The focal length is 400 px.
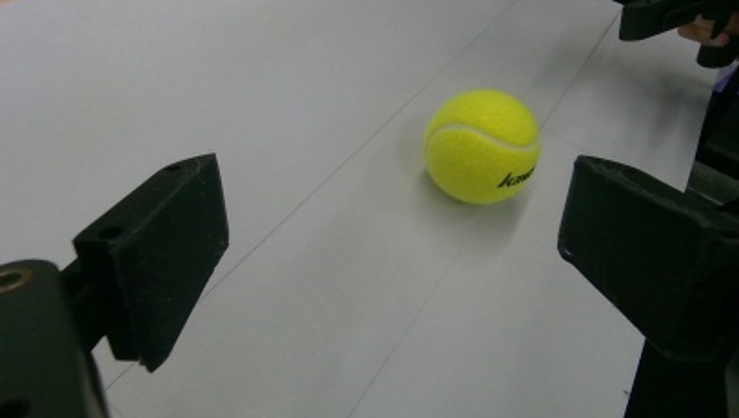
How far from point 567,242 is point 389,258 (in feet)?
0.45

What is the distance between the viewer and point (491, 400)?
18.8cm

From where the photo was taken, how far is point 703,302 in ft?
0.21

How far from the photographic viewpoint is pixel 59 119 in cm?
24.7

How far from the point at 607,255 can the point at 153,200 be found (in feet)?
0.30

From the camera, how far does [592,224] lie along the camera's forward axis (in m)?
0.09

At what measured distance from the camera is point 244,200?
23.2cm

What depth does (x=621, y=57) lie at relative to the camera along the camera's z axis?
0.38 metres

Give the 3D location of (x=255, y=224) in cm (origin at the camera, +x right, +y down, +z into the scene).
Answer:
(-6.5, 0.9, 22.4)

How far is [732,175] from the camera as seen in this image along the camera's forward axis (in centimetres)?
70.8

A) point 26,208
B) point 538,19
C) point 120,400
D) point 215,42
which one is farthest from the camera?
point 538,19

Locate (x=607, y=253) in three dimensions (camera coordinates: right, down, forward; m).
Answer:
(0.050, 0.009, 0.082)

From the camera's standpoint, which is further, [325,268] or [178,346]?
[325,268]

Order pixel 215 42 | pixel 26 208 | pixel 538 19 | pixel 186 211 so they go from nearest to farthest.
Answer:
1. pixel 186 211
2. pixel 26 208
3. pixel 215 42
4. pixel 538 19

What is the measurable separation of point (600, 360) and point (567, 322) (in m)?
0.02

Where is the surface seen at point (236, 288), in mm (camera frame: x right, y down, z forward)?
(-68, 41, 202)

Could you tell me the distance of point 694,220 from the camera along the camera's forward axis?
0.211 feet

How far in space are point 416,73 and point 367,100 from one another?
0.06m

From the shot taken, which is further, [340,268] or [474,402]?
[340,268]

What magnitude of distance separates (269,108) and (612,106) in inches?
11.16

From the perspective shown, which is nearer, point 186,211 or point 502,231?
point 186,211

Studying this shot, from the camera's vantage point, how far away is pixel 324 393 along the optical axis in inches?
7.09

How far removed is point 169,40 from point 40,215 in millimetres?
165
